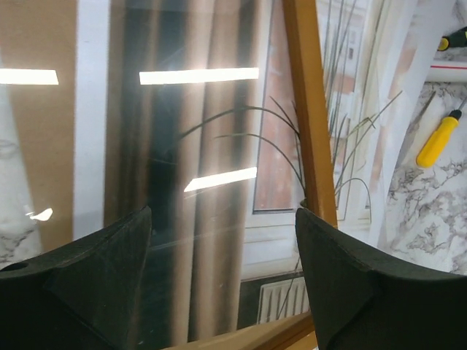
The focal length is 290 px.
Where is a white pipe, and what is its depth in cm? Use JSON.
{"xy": [443, 71], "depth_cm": 34.4}
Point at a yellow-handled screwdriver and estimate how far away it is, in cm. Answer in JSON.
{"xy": [436, 142], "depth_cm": 36.3}
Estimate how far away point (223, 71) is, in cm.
20.8
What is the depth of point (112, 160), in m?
0.185
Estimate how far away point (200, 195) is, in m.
0.217
